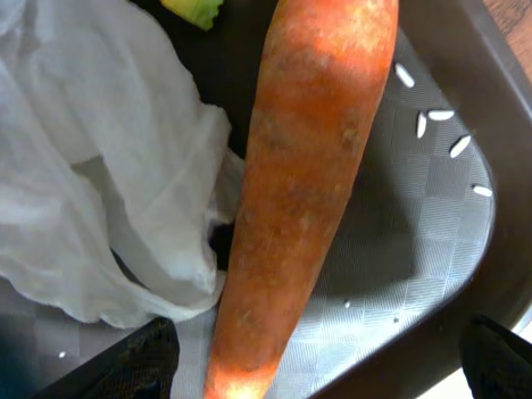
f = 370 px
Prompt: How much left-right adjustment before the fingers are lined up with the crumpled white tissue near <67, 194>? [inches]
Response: 2.2 inches left

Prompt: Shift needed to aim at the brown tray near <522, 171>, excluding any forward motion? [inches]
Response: 2.3 inches right, 1.4 inches up

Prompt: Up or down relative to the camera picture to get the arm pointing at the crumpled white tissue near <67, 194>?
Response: up

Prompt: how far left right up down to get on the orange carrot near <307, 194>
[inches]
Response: 0.1 inches left, 1.5 inches up

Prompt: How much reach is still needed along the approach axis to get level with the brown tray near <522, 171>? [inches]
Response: about 1.0 inches

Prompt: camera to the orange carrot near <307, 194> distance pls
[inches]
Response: about 3.2 inches

